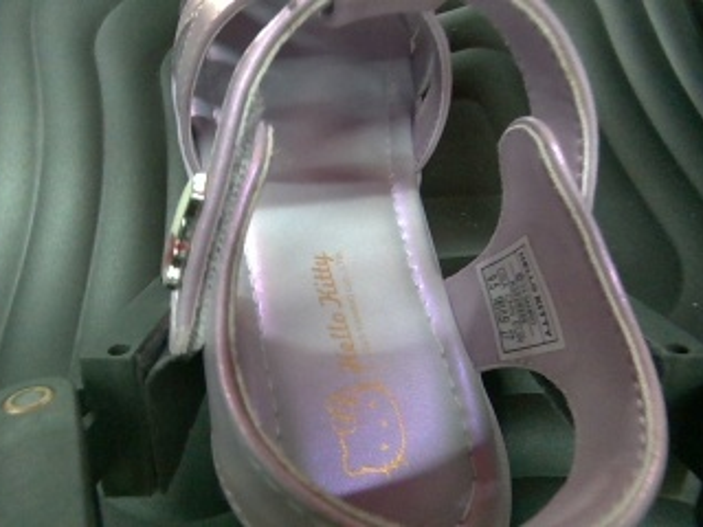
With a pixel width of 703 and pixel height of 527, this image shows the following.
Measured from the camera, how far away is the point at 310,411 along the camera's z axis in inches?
3.25

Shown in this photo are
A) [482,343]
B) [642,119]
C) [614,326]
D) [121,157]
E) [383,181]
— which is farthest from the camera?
[642,119]

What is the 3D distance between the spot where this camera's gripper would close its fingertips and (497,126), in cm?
8.1

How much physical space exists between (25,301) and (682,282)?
177mm

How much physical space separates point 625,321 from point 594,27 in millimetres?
156

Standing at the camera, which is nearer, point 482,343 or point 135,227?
point 482,343

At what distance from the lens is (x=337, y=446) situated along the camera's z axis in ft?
0.262

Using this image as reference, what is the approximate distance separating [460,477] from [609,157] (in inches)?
4.82

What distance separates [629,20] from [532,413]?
0.527 feet

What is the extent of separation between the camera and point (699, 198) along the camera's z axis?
15.0 cm

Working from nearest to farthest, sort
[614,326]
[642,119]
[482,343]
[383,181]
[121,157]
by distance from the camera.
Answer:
[614,326] → [482,343] → [383,181] → [121,157] → [642,119]

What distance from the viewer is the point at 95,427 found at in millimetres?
66

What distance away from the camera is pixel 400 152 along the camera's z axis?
11.7cm

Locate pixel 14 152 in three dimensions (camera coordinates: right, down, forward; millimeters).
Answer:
(-101, -33, 137)

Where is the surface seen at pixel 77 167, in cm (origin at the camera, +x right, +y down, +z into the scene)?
(-8.1, -2.8, 13.6)

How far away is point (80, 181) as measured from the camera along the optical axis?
0.134 meters

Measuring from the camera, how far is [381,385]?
0.087 meters

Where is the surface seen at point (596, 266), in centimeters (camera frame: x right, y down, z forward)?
(3.6, 0.0, 7.3)

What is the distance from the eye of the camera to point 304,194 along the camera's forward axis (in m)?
0.109

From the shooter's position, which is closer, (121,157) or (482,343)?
(482,343)

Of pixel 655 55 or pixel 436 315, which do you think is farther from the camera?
pixel 655 55

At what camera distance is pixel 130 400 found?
0.065 metres

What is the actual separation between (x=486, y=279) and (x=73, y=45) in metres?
0.157

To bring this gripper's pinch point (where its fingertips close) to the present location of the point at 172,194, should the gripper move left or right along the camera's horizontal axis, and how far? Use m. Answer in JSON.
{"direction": "left", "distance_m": 0.055}

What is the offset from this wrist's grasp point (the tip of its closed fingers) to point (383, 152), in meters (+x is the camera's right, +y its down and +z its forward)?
(0.004, -0.034, 0.002)

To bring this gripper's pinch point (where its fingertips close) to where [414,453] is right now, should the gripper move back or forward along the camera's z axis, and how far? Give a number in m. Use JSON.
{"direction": "back", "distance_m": 0.033}

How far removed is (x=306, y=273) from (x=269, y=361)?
0.020 m
